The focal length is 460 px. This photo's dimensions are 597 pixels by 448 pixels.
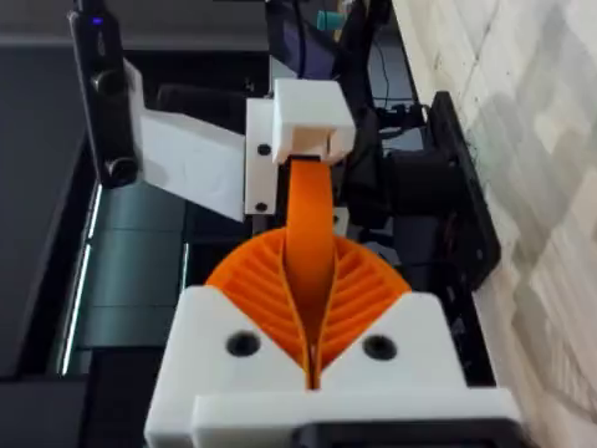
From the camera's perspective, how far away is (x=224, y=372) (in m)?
0.103

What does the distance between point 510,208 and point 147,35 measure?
2863mm

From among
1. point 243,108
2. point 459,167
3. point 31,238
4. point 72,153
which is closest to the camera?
point 243,108

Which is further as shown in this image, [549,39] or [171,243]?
[171,243]

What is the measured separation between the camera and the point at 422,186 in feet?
1.314

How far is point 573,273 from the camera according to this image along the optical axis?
26.6 centimetres

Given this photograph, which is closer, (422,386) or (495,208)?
(422,386)

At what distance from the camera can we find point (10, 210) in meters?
2.026

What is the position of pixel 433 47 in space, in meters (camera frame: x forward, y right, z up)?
(0.506, 0.151, 0.197)

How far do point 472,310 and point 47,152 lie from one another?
2.311m

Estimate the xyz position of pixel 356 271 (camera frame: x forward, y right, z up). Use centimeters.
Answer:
(13.8, 1.7, -1.5)

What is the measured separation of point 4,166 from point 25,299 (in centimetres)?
71.2

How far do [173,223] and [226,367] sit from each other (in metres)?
3.399

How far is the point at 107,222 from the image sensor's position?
3320 millimetres

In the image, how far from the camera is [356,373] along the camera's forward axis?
9.9cm

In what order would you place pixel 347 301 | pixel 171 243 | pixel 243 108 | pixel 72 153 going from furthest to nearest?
pixel 171 243 > pixel 72 153 > pixel 243 108 > pixel 347 301

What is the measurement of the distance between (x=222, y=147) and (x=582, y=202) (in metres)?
0.214

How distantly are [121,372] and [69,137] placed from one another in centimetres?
133.7

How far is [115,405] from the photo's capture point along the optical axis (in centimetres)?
144.2

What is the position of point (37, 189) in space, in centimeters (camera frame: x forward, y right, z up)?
(210.1, -120.9, 15.9)

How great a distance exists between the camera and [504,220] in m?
0.349

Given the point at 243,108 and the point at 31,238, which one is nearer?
the point at 243,108

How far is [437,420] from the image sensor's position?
8.6 cm
